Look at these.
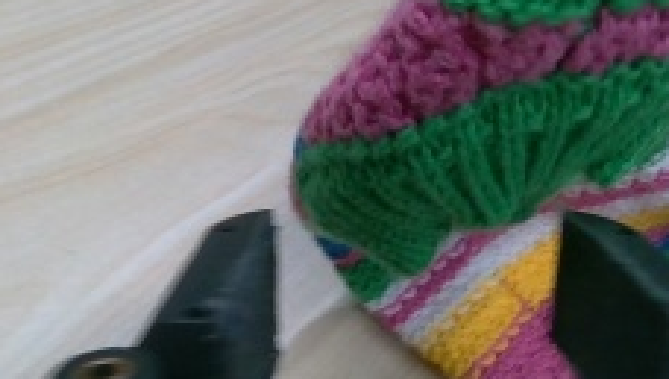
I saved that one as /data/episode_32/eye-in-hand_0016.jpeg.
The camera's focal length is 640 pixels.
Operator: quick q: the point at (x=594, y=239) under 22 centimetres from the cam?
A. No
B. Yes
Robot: B.
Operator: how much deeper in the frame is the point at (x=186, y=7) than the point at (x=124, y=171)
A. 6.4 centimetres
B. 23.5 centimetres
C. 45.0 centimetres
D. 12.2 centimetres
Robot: A.
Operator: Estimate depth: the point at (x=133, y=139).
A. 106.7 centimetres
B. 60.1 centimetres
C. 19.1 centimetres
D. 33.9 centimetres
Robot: C.
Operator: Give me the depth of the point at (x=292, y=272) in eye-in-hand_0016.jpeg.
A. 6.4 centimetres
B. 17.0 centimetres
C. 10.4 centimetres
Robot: B.
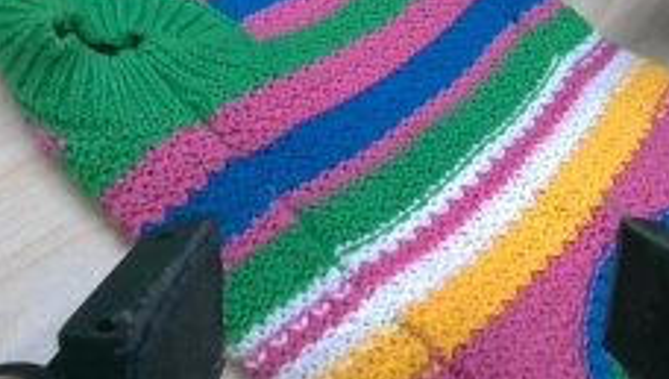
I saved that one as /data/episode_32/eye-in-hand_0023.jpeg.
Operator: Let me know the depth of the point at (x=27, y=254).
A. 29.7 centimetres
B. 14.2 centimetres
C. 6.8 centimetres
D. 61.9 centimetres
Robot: B.
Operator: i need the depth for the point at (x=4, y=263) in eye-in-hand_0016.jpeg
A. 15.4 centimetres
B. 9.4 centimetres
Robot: A.
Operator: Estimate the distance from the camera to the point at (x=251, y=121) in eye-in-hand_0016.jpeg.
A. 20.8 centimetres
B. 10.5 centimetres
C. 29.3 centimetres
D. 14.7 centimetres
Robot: A.
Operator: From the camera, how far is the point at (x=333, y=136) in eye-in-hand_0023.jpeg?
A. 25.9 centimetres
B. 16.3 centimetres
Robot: B.
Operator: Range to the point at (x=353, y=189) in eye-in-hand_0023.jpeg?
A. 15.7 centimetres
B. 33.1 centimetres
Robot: A.
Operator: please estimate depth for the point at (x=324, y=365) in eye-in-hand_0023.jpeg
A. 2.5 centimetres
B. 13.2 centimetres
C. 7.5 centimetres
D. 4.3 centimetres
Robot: B.
